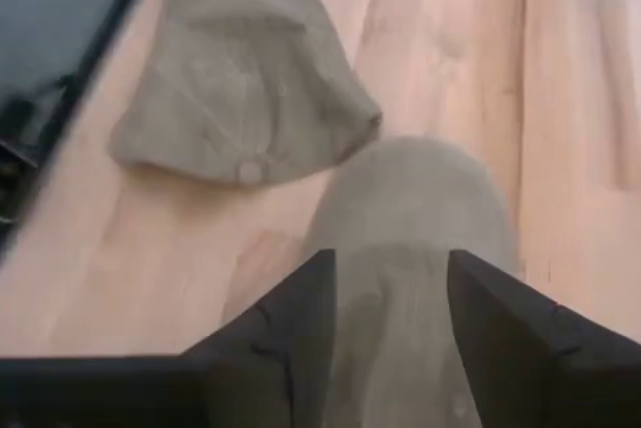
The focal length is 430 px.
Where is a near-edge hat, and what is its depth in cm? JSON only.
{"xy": [245, 72], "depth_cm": 30.1}
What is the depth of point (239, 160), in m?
0.29
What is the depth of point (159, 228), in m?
0.29
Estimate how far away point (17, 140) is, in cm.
28.0
